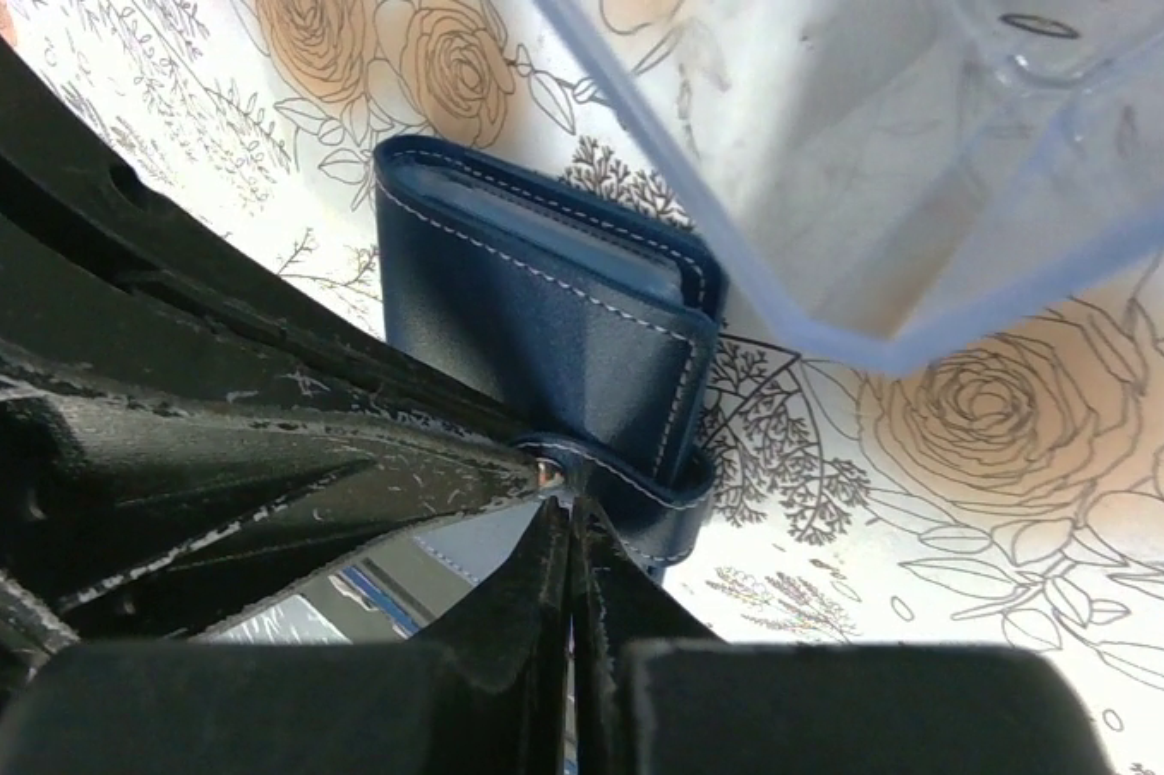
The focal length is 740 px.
The true length of the card holder, not its pixel size, is 8 centimetres.
The card holder at column 551, row 295 and the floral cloth at column 1031, row 498 sit about 8 centimetres from each other.
